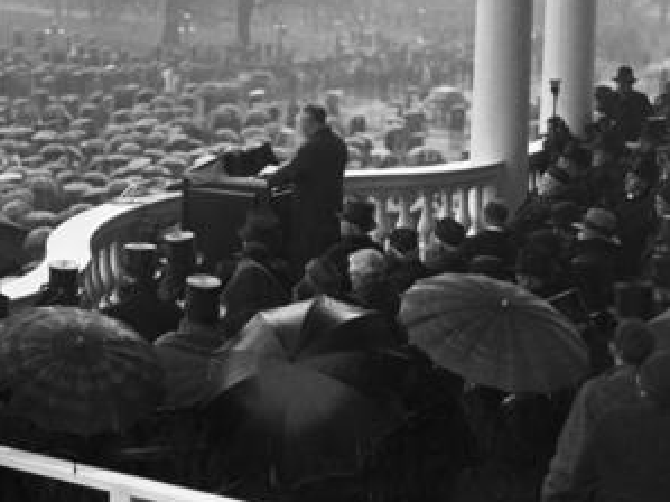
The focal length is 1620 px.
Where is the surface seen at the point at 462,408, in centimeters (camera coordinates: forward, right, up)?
(1060, 83, -102)

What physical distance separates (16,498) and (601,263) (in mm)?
6103

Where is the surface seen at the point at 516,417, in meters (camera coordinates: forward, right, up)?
(9.77, 1.08, -0.99)

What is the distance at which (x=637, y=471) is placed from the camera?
7914mm

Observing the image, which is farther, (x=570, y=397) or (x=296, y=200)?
(x=296, y=200)

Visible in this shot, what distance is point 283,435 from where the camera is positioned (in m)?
8.78

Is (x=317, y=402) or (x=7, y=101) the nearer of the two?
(x=317, y=402)

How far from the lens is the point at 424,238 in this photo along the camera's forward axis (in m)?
25.2

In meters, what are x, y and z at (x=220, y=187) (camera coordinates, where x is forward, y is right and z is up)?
(17.01, -1.20, 0.67)

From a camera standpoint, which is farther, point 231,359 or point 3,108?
point 3,108

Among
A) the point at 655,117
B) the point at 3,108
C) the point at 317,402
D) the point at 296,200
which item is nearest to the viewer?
the point at 317,402

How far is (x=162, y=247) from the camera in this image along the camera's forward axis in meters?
17.3

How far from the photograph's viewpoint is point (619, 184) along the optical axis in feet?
67.4

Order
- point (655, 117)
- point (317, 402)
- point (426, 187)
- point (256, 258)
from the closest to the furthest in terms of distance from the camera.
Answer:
point (317, 402), point (256, 258), point (426, 187), point (655, 117)

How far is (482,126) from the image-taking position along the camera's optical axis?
84.5 ft

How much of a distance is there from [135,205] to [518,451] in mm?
10448

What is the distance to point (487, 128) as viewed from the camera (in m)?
25.8

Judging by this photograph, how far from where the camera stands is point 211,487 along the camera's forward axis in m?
9.86

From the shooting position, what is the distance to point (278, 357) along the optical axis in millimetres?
9022

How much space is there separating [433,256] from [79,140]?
57.0 meters

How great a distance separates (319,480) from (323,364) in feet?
2.12

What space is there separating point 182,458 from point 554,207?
7349 millimetres

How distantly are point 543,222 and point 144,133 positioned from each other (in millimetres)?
59008
